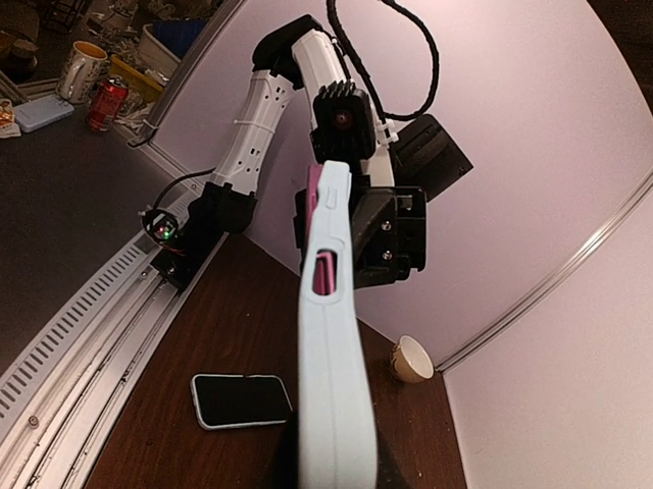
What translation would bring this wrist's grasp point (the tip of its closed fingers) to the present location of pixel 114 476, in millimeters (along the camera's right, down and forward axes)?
(-220, 182, 153)

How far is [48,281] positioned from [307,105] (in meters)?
0.549

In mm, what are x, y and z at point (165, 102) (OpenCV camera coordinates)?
(-357, -301, 648)

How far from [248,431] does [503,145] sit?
726 millimetres

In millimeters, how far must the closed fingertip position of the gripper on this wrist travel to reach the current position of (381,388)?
648

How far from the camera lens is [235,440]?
38.0 centimetres

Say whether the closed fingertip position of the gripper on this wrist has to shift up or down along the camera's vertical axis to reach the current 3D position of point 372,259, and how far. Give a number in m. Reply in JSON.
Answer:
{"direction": "up", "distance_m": 0.043}

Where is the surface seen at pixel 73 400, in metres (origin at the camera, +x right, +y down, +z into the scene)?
(-0.272, 0.168, 0.269)

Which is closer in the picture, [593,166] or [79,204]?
[79,204]

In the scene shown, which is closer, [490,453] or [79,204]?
[79,204]

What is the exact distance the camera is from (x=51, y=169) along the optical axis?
43.4 cm

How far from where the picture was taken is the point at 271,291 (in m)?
0.667

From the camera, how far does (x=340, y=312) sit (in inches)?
2.65

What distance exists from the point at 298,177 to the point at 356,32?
1.060 feet

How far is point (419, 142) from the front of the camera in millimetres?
299

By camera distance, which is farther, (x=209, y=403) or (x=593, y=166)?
(x=593, y=166)

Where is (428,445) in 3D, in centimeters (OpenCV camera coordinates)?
(20.6, 43.5, 63.2)

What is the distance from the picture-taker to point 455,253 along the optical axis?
0.805m

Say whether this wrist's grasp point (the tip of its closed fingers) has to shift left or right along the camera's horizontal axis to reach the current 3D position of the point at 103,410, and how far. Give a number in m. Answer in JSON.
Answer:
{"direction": "left", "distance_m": 0.249}

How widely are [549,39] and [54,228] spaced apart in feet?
3.189

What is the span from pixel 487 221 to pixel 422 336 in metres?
0.375

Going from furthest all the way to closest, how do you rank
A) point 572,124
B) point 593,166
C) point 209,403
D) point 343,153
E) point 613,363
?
point 593,166
point 572,124
point 613,363
point 209,403
point 343,153

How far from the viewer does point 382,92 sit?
0.636 metres

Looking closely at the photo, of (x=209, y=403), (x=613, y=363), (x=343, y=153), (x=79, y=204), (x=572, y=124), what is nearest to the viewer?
(x=343, y=153)

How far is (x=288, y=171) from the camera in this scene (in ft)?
2.339

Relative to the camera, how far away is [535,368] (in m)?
0.718

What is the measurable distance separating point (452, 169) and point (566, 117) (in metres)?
0.592
